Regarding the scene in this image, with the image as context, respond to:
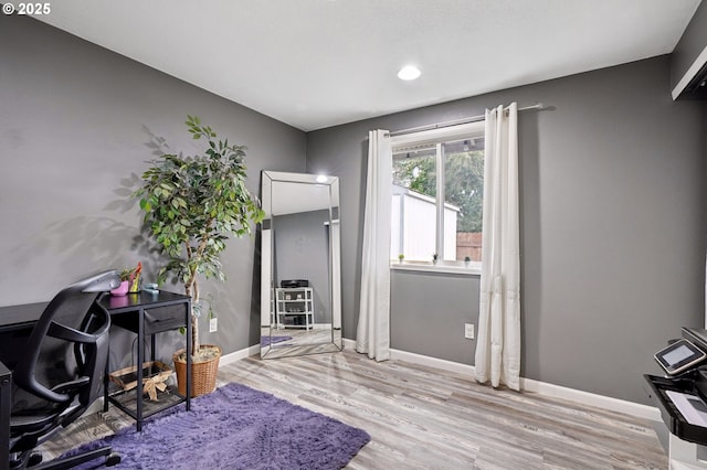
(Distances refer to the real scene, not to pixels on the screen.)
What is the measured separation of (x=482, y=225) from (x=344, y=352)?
1.93 m

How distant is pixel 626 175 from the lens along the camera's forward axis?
91.4 inches

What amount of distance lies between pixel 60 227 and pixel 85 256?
0.23 meters

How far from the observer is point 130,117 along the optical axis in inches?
93.9

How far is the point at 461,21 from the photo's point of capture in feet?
6.33

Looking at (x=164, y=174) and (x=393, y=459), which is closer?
(x=393, y=459)

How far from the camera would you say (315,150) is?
12.9 ft

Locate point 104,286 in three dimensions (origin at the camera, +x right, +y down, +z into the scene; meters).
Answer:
(-1.14, 0.24, 1.49)

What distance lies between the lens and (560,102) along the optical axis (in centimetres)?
255

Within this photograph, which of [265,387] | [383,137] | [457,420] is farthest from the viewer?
[383,137]

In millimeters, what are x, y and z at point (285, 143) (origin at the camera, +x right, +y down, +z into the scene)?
(-772, -1036, 3697)

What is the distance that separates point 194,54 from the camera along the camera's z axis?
2.33 meters

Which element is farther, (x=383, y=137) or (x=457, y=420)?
(x=383, y=137)

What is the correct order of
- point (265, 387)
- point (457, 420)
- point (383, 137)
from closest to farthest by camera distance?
point (457, 420) < point (265, 387) < point (383, 137)

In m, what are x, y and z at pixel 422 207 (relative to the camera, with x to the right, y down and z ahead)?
(0.71, -0.28, 3.35)

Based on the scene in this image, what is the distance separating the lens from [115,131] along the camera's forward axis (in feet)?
7.54

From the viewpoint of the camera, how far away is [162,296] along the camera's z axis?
7.51ft

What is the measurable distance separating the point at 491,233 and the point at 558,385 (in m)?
1.28

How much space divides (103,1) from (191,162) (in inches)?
40.4

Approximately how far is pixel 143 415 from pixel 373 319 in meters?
2.01

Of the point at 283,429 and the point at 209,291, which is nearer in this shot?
the point at 283,429

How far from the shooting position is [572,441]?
197 centimetres

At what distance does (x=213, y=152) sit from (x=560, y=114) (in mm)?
2743
